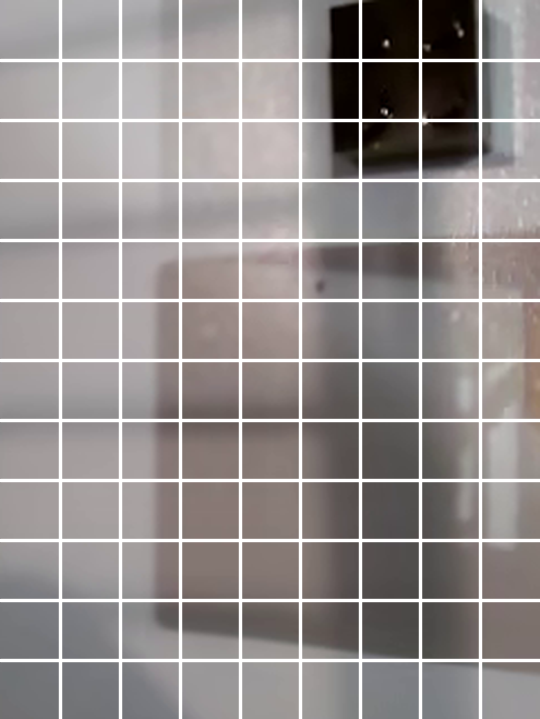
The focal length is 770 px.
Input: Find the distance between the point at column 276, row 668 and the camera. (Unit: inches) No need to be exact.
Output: 4 inches
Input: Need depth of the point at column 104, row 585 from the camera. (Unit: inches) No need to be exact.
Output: 4 inches
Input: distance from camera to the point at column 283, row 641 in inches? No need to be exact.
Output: 4 inches
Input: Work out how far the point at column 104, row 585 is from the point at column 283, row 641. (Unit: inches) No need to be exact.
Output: 1 inch
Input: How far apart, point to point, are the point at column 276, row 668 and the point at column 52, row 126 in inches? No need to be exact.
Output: 3 inches
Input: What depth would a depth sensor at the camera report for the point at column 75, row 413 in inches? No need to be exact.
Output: 4 inches
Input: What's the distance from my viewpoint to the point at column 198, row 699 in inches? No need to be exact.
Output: 4 inches
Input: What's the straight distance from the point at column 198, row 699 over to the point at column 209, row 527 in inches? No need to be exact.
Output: 1 inch
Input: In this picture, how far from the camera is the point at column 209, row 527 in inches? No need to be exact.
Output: 4 inches
